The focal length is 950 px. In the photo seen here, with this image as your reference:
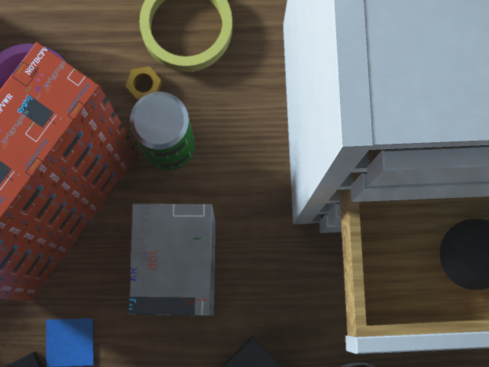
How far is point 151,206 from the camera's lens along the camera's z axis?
82.7cm

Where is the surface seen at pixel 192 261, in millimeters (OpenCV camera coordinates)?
(-45, 68, 821)

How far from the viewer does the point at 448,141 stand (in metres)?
0.532

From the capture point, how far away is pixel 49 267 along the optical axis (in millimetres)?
938

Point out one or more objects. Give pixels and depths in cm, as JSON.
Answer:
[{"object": "nut", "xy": [139, 75], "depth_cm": 98.5}]

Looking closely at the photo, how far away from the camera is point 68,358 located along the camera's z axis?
0.952 meters

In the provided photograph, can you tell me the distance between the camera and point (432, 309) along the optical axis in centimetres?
77.5

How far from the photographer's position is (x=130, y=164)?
3.200 feet

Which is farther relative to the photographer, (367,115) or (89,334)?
(89,334)

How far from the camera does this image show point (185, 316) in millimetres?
963

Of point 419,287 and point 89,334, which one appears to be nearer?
point 419,287

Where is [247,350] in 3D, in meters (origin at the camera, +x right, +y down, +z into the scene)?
(0.003, 0.157, 0.897)

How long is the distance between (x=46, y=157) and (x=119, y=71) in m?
0.324

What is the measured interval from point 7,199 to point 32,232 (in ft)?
0.360

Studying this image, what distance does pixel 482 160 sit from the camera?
550 millimetres

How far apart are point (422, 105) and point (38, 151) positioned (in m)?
0.293

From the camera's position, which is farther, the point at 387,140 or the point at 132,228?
the point at 132,228

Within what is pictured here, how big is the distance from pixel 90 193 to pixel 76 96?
21.4 centimetres
